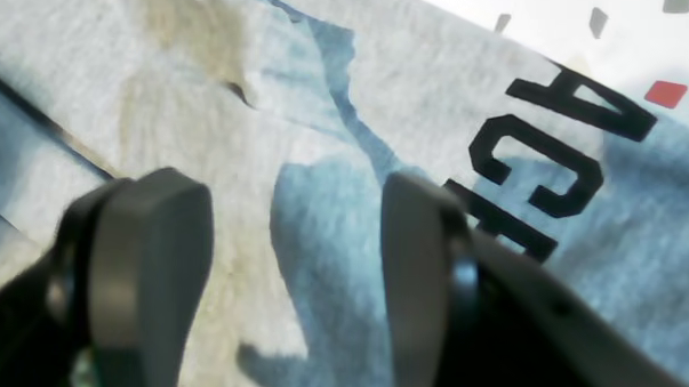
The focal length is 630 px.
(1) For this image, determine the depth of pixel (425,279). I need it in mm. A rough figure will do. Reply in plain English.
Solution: Measured from the camera, pixel (425,279) is 90 mm away.
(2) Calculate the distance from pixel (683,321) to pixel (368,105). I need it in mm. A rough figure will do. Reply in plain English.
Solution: A string stretched from pixel (683,321) to pixel (368,105) would measure 108 mm.
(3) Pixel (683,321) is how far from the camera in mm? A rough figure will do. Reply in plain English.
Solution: Pixel (683,321) is at a depth of 179 mm.
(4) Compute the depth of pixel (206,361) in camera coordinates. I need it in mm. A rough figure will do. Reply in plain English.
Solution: The picture puts pixel (206,361) at a depth of 201 mm.
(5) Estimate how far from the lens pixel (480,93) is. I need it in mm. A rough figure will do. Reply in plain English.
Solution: Along the camera's viewing axis, pixel (480,93) is 195 mm out.
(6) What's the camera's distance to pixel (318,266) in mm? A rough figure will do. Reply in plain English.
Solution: The camera is separated from pixel (318,266) by 193 mm.
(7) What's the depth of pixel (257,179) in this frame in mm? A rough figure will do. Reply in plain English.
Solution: In camera coordinates, pixel (257,179) has a depth of 198 mm.
